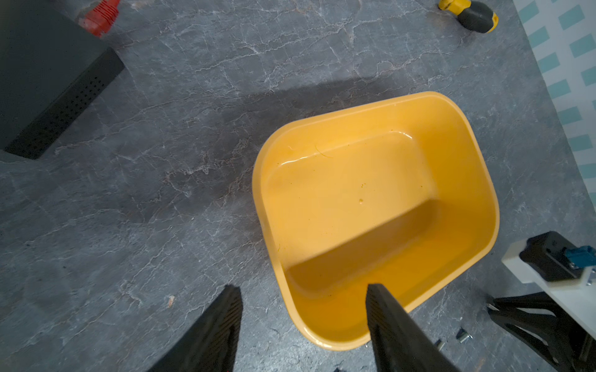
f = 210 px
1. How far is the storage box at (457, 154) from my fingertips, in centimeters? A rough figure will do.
Close to 25 centimeters.
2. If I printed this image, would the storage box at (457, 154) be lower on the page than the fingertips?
No.
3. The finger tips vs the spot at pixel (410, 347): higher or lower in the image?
The finger tips are higher in the image.
